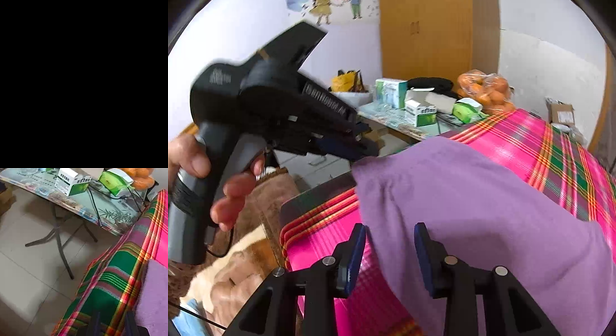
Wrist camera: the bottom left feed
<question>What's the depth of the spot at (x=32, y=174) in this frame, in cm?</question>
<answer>The depth is 48.6 cm.</answer>
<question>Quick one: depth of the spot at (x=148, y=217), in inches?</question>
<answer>The spot at (x=148, y=217) sits about 11.4 in away.</answer>
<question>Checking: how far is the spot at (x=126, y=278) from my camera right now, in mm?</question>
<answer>Around 177 mm.</answer>
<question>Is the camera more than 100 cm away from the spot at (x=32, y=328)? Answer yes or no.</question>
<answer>no</answer>
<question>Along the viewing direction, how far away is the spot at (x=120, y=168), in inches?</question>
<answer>It's 23.4 in away.</answer>
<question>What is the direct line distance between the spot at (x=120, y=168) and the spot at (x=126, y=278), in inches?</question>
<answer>Looks like 24.4 in.</answer>
